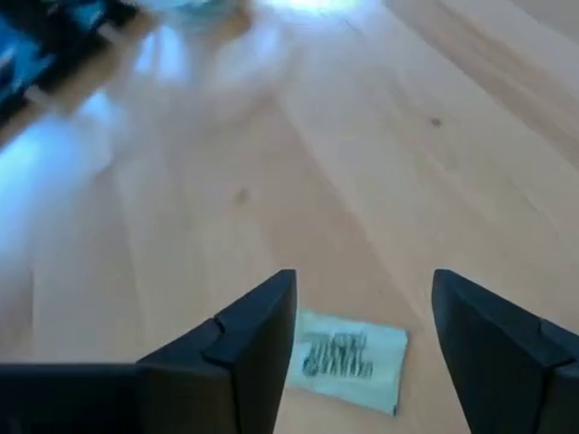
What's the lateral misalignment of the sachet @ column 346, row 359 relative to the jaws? left: 3 mm
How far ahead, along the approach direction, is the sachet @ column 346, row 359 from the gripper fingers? 49 mm
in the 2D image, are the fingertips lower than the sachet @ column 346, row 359 no
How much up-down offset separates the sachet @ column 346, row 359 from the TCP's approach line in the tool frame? down: 65 mm
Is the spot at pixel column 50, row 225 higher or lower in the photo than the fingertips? higher
